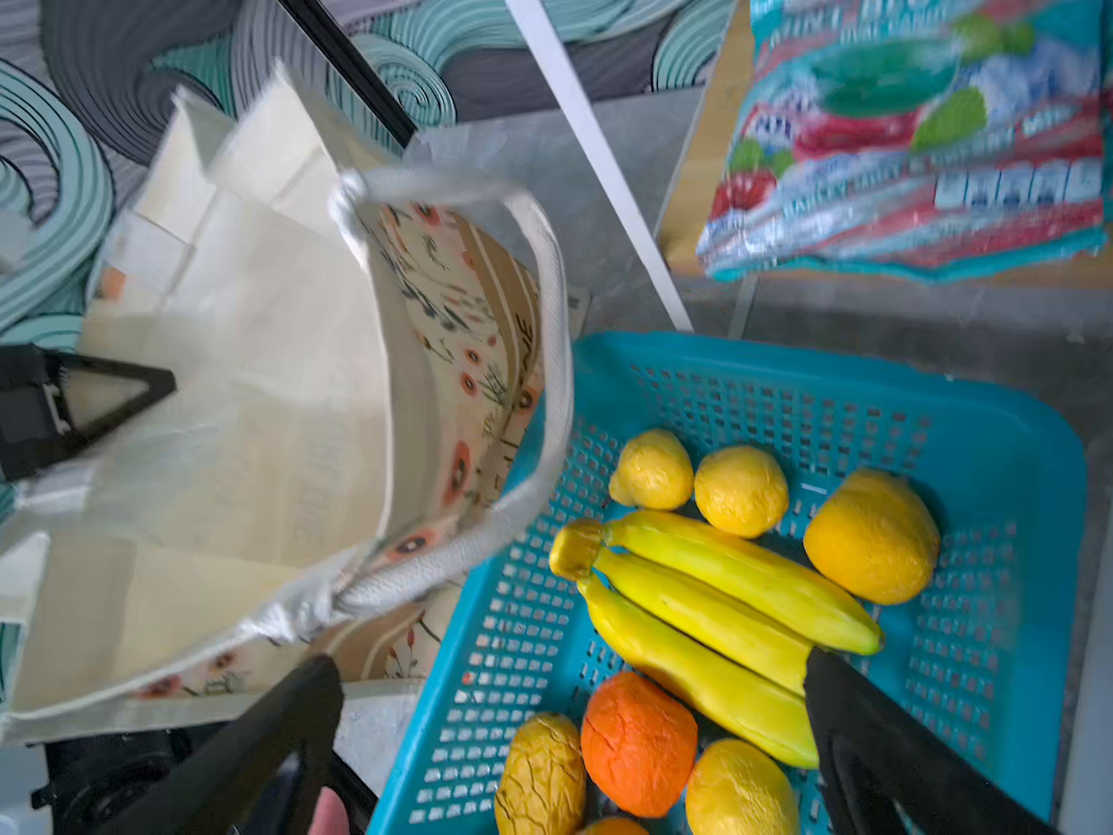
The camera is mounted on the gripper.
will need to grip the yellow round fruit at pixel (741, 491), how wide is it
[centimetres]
Approximately 5.5 centimetres
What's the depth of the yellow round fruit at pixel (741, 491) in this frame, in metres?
Approximately 0.288 metres
